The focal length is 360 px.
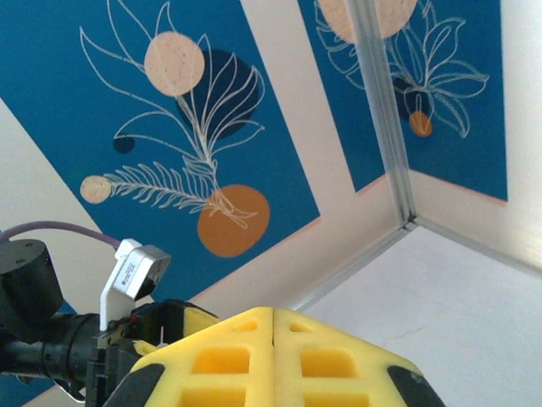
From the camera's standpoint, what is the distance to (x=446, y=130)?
2.310 ft

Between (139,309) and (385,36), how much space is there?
679mm

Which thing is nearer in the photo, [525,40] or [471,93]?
[525,40]

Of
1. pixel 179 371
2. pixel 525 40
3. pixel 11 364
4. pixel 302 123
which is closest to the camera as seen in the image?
pixel 179 371

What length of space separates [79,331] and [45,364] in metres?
0.037

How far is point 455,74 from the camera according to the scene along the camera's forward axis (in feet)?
2.026

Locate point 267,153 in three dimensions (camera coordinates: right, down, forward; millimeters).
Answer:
(-7, -104, 734)

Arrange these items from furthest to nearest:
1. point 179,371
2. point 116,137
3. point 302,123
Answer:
point 302,123 → point 116,137 → point 179,371

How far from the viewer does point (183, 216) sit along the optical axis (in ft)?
2.293

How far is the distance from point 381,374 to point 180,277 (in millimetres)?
720

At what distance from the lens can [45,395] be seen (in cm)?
69.2

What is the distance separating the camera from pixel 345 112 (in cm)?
78.3

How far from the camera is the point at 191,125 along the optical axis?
25.53 inches

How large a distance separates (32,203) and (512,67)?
2.583 feet

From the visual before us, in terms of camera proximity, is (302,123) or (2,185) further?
(302,123)

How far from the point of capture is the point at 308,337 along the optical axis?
0.245 feet

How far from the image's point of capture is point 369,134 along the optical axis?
83.2 centimetres

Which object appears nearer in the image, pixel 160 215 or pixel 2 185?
pixel 2 185

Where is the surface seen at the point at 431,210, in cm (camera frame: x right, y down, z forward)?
(40.0, 1.7, 88.3)

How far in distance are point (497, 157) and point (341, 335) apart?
0.693 meters

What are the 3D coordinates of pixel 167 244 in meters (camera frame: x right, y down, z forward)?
(-0.205, 0.081, 0.704)

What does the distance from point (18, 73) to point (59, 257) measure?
0.970 feet

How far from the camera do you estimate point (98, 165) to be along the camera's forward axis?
60.3 centimetres
